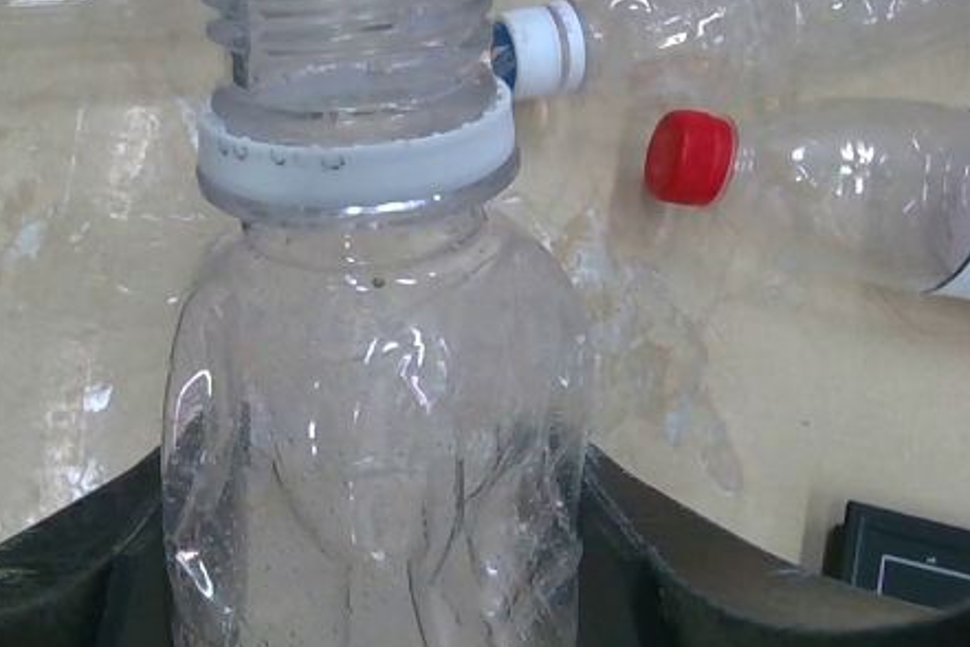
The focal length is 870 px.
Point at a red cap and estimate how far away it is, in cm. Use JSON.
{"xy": [689, 161], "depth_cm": 28.5}
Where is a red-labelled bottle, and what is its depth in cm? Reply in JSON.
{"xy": [894, 194], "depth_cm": 28.4}
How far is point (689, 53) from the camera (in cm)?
28.8
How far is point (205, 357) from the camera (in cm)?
9.6
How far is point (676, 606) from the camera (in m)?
0.074
